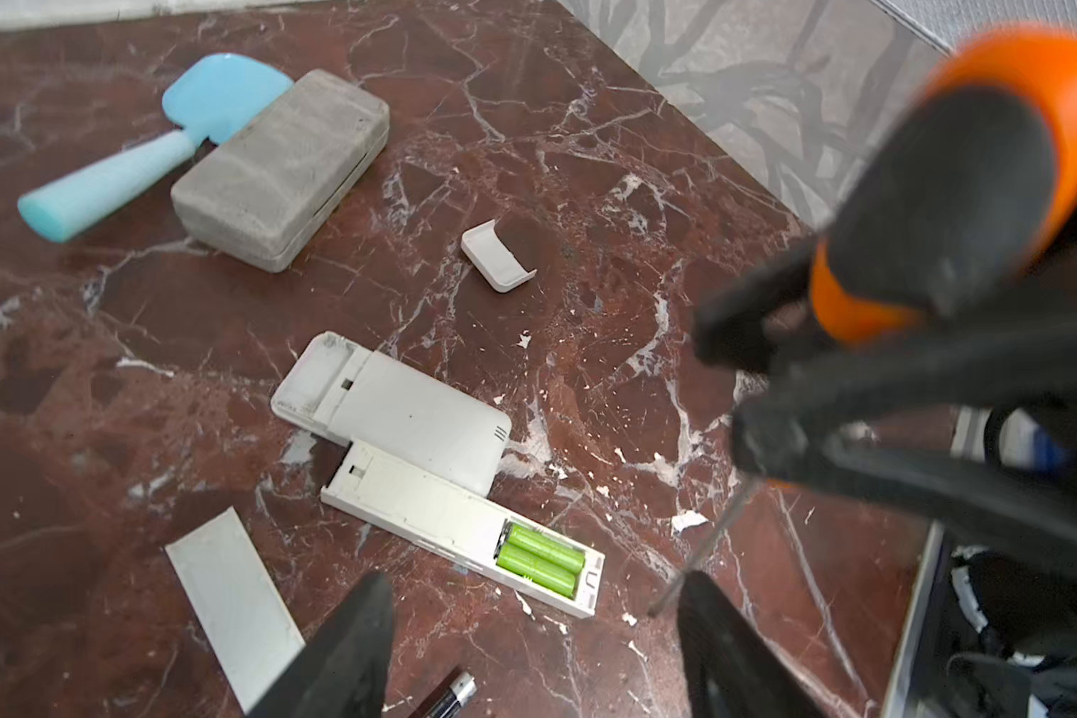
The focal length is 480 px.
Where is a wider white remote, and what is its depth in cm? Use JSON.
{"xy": [405, 420], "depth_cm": 27.5}
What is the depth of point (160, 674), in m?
0.201
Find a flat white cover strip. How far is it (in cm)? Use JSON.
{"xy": [233, 604], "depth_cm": 21.9}
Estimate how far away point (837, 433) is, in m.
0.078
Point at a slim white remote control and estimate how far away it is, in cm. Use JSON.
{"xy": [448, 515], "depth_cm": 25.2}
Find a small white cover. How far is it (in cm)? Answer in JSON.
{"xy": [497, 256], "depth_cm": 37.9}
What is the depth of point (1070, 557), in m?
0.078
